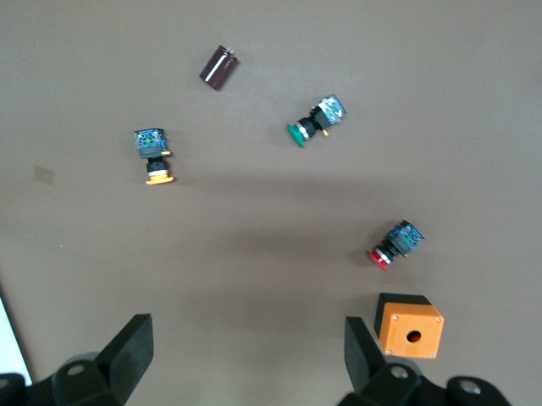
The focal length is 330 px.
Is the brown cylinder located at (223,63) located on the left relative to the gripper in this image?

Yep.

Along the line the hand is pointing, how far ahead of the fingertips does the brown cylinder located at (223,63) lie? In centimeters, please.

About 29.8cm.

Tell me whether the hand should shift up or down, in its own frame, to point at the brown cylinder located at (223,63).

Up.

